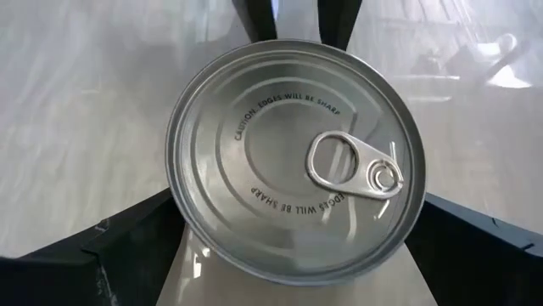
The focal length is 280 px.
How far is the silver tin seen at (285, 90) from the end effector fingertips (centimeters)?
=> Around 4.4 centimeters.
